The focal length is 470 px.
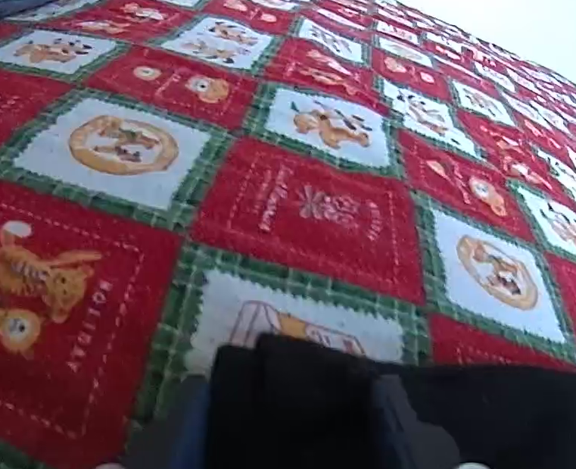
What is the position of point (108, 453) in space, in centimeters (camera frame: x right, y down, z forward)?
(-4.8, 5.8, 10.7)

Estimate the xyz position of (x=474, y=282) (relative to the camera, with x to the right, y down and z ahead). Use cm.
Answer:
(8.7, 2.1, 20.4)

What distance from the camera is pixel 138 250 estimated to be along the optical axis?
158 millimetres

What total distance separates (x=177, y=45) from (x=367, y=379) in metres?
0.30

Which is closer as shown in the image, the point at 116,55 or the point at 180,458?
the point at 180,458

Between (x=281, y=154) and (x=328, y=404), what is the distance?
0.492 ft

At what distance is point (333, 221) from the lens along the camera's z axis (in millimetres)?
204

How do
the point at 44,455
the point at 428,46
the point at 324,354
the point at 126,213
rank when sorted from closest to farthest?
the point at 44,455, the point at 324,354, the point at 126,213, the point at 428,46

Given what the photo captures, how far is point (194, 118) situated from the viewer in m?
0.24

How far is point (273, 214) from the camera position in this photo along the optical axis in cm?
19.5

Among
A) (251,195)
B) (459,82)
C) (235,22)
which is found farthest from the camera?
(459,82)

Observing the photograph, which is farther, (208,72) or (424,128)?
(424,128)

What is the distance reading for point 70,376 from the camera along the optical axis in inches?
4.64

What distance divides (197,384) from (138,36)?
0.31 meters

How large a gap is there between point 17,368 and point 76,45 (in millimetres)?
249

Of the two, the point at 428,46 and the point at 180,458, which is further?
the point at 428,46

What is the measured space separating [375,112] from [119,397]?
268mm

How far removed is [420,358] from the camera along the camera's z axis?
6.24 inches

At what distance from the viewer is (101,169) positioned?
18.4 cm

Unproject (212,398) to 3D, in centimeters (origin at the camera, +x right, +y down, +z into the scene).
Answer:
(-2.0, 4.2, 11.3)

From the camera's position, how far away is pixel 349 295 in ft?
0.56

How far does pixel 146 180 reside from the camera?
187 millimetres

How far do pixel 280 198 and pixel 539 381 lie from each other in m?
0.13
